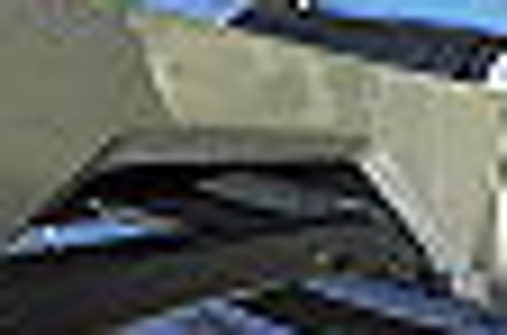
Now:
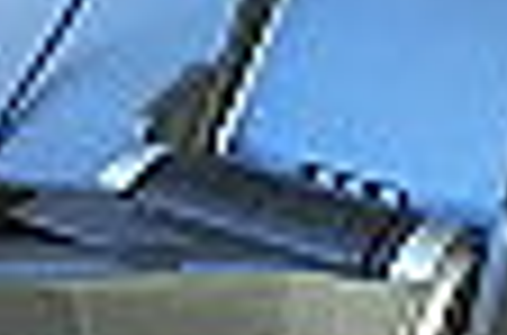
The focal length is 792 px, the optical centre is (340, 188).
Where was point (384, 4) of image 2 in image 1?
out of view
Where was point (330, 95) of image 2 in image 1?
out of view
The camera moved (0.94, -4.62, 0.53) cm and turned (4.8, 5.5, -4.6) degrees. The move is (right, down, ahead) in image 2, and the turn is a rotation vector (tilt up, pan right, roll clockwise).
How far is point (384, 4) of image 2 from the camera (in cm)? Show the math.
In image 1: out of view, so can't triangulate
Estimated depth ≈ 48.6 cm
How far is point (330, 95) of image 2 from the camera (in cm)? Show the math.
In image 1: out of view, so can't triangulate
Estimated depth ≈ 47.8 cm
